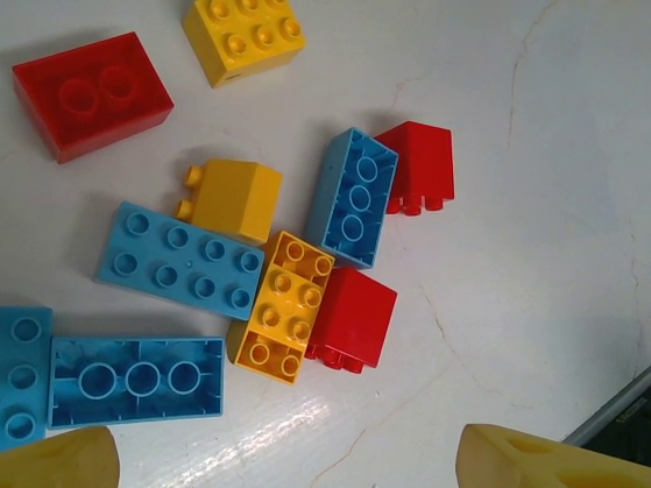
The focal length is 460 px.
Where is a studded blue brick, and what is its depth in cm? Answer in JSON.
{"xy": [352, 195], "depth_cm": 23.2}
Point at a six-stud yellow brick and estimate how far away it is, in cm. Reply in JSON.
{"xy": [240, 37], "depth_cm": 19.9}
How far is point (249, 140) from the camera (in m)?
0.224
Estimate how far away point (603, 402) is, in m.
0.355
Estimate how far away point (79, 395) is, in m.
0.165
